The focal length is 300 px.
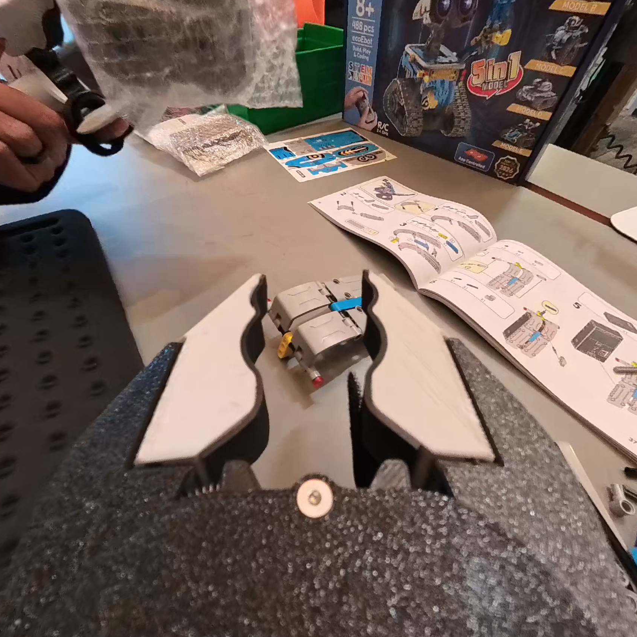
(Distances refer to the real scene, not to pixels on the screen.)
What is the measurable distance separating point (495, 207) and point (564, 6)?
0.614 feet

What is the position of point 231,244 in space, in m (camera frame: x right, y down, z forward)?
(-0.091, -0.079, 0.313)

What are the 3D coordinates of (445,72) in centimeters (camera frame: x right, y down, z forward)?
(16.5, -32.1, 37.5)

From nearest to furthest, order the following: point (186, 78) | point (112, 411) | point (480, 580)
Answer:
point (480, 580), point (112, 411), point (186, 78)

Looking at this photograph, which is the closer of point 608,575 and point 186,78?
point 608,575

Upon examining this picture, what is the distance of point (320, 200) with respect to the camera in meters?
0.36

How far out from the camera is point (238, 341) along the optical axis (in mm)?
91

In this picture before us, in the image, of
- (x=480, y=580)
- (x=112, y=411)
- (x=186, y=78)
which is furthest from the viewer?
(x=186, y=78)

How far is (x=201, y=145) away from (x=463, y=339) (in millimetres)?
411

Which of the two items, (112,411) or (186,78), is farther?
(186,78)

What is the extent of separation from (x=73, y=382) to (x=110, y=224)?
0.691 feet

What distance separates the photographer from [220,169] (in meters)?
0.41

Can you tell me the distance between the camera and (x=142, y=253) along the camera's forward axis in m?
0.30

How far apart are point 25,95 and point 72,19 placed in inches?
3.99

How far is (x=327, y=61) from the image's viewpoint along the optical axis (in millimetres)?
465

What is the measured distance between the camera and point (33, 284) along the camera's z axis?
24.3cm

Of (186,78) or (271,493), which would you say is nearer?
(271,493)

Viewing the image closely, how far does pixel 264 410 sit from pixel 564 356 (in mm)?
258

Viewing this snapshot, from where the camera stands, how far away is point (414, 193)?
375mm

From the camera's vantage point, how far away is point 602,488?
18.4 cm

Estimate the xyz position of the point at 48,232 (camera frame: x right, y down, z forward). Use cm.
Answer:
(-26.0, -8.5, 28.7)

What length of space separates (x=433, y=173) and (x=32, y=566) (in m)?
0.49

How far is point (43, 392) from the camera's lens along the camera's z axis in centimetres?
18.8
